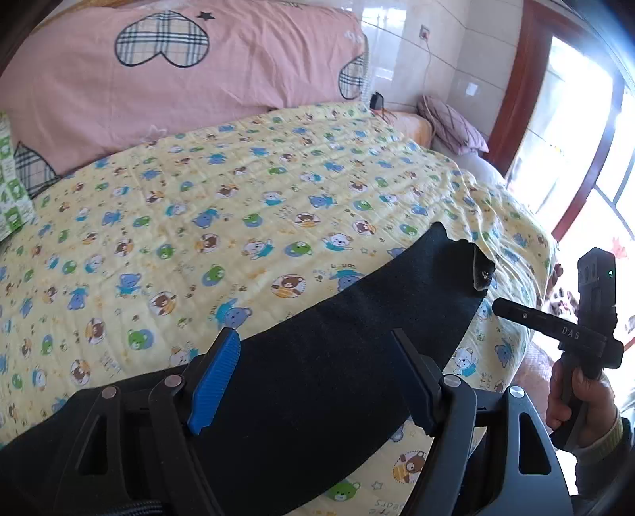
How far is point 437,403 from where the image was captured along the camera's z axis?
62 mm

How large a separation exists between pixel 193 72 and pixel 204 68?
0.028m

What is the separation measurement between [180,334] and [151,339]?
1.28 inches

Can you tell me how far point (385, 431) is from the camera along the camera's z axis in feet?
0.494

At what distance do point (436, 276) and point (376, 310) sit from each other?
92 mm

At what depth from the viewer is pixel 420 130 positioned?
116.8cm

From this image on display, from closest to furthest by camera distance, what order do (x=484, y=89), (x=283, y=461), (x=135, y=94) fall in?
1. (x=283, y=461)
2. (x=135, y=94)
3. (x=484, y=89)

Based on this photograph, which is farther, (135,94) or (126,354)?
(135,94)

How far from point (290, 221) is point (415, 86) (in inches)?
60.05

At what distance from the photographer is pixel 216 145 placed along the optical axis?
1.362 feet

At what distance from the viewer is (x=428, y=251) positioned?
27.3cm

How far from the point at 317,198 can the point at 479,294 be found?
0.837 ft

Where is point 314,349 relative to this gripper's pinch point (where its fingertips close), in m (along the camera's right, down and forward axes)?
(0.002, 0.034, 0.061)

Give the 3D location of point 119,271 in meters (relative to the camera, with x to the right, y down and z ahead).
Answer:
(-0.235, 0.007, 0.230)

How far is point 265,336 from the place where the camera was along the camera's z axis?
0.195m

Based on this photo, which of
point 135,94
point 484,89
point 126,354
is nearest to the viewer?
point 126,354

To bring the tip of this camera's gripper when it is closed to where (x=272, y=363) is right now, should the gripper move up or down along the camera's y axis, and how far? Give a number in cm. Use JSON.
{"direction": "down", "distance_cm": 4.3}

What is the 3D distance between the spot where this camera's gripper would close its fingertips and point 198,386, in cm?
7.3

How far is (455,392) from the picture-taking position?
6.3cm

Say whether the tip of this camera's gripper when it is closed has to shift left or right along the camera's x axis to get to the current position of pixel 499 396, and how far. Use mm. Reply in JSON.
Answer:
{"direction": "right", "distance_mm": 69}

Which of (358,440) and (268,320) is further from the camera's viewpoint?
(268,320)

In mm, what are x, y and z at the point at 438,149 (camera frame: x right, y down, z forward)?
(804, -737, 1287)

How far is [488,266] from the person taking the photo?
0.240 metres

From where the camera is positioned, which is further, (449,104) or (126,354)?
(449,104)

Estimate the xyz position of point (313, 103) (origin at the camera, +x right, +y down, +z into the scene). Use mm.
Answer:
(2, -484, 621)

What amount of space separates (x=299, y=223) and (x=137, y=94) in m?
0.446

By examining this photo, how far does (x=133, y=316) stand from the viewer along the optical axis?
7.98 inches
